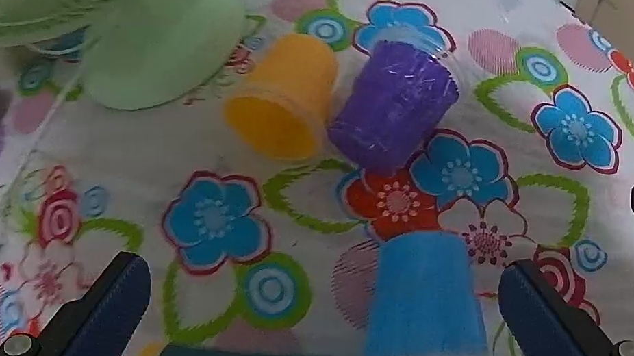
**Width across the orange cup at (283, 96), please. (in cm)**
6.1 centimetres

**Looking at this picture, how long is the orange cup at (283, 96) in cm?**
9.1 centimetres

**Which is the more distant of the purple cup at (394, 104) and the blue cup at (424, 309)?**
the purple cup

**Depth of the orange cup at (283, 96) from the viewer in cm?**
25.0 centimetres

